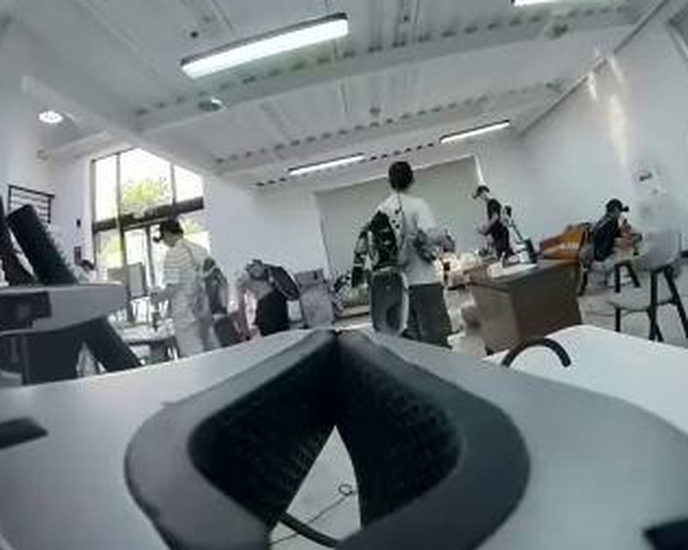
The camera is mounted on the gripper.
Seen from the camera, the spot at pixel (x=311, y=319) lies at a depth of 6.48 m.
Depth-wise, the spot at pixel (x=488, y=40) exceeds the spot at pixel (x=525, y=315) by 0.39 m.
Of the two, the spot at pixel (x=479, y=86) and the spot at pixel (x=258, y=84), the one nearest the camera is the spot at pixel (x=258, y=84).
Of the spot at pixel (x=492, y=300) and the spot at pixel (x=416, y=70), the shallower in depth is the spot at pixel (x=492, y=300).
